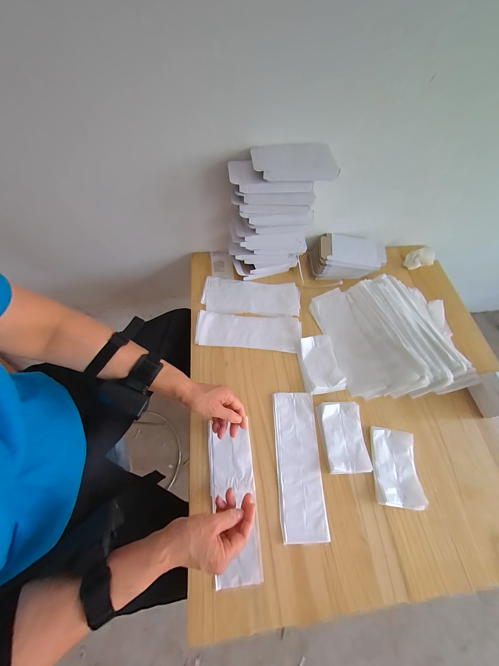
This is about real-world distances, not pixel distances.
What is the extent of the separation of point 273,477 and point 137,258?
2.303 ft

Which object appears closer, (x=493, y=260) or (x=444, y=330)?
(x=444, y=330)

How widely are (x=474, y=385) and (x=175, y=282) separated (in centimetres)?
84.7

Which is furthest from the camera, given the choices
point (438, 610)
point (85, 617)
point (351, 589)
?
point (438, 610)

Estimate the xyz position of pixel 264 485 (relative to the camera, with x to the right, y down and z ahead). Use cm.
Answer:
(2.8, 29.0, 40.5)

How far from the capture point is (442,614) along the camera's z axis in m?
0.69

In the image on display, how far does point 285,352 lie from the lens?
51.4 centimetres

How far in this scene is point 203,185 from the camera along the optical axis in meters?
0.49

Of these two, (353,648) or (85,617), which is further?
(353,648)

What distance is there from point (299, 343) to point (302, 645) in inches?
36.77

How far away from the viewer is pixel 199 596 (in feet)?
1.09

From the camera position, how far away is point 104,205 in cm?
54.2

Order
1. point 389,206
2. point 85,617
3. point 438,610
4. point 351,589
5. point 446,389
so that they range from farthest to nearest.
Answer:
1. point 438,610
2. point 389,206
3. point 446,389
4. point 351,589
5. point 85,617

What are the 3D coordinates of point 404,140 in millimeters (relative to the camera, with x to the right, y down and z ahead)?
(315, -390, 433)

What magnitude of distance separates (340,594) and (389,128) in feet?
2.58

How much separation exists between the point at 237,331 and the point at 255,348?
0.06 metres

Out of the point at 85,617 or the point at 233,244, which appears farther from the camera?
the point at 233,244

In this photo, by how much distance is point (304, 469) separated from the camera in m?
0.41

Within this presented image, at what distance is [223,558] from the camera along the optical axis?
277 millimetres

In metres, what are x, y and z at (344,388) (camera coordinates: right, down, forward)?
(0.212, 0.124, 0.474)

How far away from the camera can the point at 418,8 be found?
7.68 inches

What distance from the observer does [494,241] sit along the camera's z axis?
0.74m

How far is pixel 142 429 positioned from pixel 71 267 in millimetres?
633
